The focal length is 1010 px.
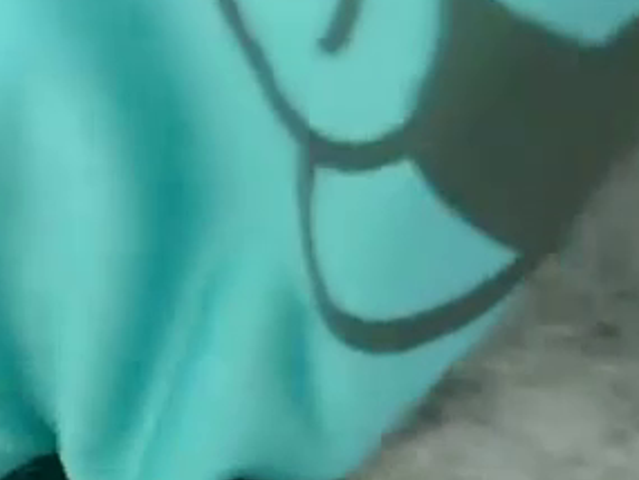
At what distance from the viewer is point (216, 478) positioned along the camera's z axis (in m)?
0.11

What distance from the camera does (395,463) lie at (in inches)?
4.37

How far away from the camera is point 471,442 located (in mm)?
115

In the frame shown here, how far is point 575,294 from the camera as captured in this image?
107 mm

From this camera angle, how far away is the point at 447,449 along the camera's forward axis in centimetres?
11.4

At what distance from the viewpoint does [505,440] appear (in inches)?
4.57

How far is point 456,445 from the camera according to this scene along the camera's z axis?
0.11m
